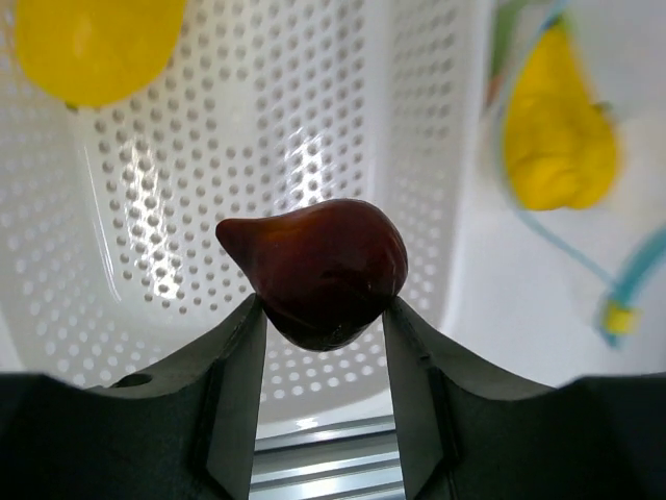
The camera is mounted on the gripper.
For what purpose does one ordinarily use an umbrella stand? An umbrella stand is ordinarily used to store umbrellas upright, often near an entrance.
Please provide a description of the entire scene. Two black gripper fingers hold a glossy, dark reddish-brown object over a white basket covered in small holes. A yellow object lies inside the basket at the upper left. To the right of the basket, another yellow object and some teal or light blue items appear out of focus on a white surface.
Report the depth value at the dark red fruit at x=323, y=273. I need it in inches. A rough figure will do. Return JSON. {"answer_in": 5}
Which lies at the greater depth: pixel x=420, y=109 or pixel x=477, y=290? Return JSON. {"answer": "pixel x=477, y=290"}
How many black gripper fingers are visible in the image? There are two black gripper fingers visible.
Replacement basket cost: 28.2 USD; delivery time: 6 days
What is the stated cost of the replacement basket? 28.2 USD
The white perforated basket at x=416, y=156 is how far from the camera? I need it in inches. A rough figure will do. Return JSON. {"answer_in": 10}
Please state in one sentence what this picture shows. A gripper with two black fingers holds a shiny, dark reddish-brown object with a pointed end above a white perforated basket.
